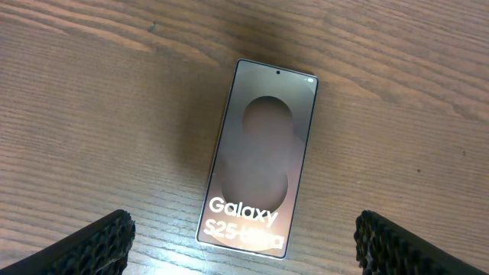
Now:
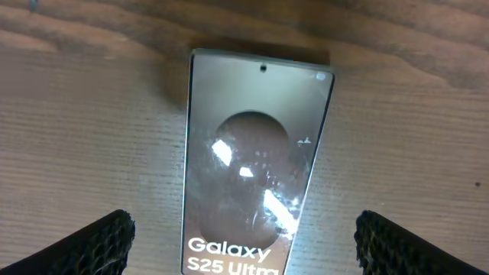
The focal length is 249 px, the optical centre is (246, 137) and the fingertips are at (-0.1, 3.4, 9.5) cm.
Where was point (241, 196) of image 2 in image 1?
[258, 159]
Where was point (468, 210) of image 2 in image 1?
[419, 193]
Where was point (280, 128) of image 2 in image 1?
[287, 109]
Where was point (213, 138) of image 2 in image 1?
[243, 112]
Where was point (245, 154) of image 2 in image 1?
[264, 125]
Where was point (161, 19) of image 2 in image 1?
[222, 45]
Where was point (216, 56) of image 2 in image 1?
[252, 62]
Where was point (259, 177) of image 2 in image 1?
[272, 144]
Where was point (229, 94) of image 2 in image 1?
[257, 85]
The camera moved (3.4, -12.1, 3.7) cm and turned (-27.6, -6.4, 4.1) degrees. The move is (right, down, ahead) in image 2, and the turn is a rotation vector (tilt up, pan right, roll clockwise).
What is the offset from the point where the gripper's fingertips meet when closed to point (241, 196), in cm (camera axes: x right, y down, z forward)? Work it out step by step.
Same point in image 1: (258, 159)
Lens distortion: small
Without the rotation = (258, 159) rotated by (27.6, 6.4, -4.1) degrees = (286, 31)
Disparity in y = 31 - 196 = -165 px
Pixels from centre = 31 - 137 = -106 px
Depth = (focal length · move down - pixels from centre · move ahead) / disparity = (249 · (-12.1) - (-106) · 3.7) / (-165) = (-3012.9 - (-392.2)) / (-165) = -2620.7 / (-165) = 15.9 cm
Right of the camera = (x - centre x) · depth / focal length = (241 - 246) · 15.9 / 249 = -0.3 cm
Down from the camera = (y - centre y) · depth / focal length = (196 - 137) · 15.9 / 249 = 3.8 cm
Offset = (right, down, depth) - fingertips = (-0.3, 3.8, 15.9) - (-0.1, 3.4, 9.5) = (-0.2, 0.4, 6.4) cm
Between the fingers? no
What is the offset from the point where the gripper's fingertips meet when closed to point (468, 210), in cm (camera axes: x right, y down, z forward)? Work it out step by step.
Same point in image 1: (419, 193)
Lens distortion: small
Without the rotation = (419, 193) rotated by (27.6, 6.4, -4.1) degrees = (468, 55)
Disparity in y = 55 - 210 = -155 px
Pixels from centre = 55 - 137 = -82 px
Depth = (focal length · move down - pixels from centre · move ahead) / disparity = (249 · (-12.1) - (-82) · 3.7) / (-155) = (-3012.9 - (-303.4)) / (-155) = -2709.5 / (-155) = 17.5 cm
Right of the camera ≈ 15.8 cm
Down from the camera ≈ 5.2 cm
Offset = (right, down, depth) - fingertips = (15.8, 5.2, 17.5) - (-0.1, 3.4, 9.5) = (15.9, 1.8, 8.0) cm
Between the fingers? no
